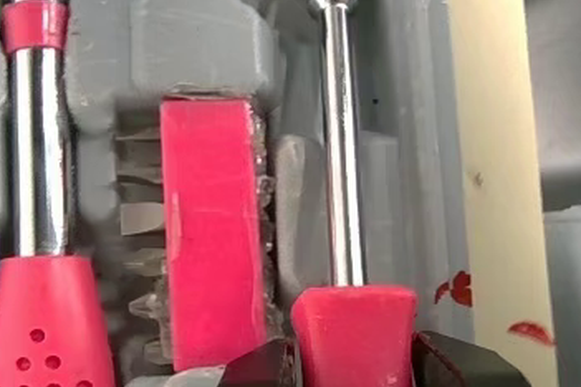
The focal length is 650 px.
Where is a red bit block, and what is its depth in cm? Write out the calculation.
Pixel: (216, 224)
Opposite edges: (166, 234), (265, 229)
Apparent span = sqrt((265 - 166)**2 + (234 - 229)**2) = 99 px
Physical span ~ 1.6 cm
Depth = focal length * physical span / apparent span = 650 * 1.6 / 99 = 10.5 cm
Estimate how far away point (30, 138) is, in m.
0.105
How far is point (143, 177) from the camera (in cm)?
11.2
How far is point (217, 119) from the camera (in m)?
0.107
